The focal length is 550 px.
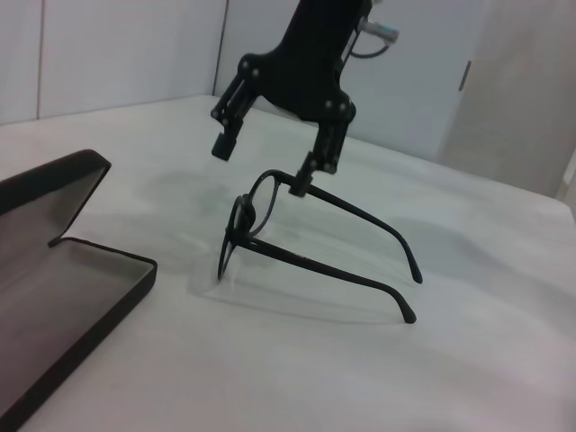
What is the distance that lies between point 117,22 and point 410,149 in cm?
45.9

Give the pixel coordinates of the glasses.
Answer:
[236, 236]

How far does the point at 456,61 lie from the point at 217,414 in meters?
0.680

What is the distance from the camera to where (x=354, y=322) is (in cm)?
36.8

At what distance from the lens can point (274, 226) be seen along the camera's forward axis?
48.9 centimetres

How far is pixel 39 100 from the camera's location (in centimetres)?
59.5

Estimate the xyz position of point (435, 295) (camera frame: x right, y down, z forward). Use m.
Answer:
(0.120, 0.061, 0.433)

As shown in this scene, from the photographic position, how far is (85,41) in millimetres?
626

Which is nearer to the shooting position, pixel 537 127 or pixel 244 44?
pixel 244 44

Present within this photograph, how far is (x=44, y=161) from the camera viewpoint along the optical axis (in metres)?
0.506

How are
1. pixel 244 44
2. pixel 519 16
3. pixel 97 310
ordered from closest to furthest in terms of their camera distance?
pixel 97 310
pixel 244 44
pixel 519 16

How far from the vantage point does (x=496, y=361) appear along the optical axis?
1.191 feet

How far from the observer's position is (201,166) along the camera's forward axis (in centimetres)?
59.5

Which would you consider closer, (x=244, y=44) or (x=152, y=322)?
(x=152, y=322)

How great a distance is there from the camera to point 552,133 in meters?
1.696

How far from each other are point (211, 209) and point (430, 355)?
233mm

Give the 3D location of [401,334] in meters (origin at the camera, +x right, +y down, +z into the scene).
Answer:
(0.080, 0.077, 0.368)

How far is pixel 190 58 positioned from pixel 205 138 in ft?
0.700
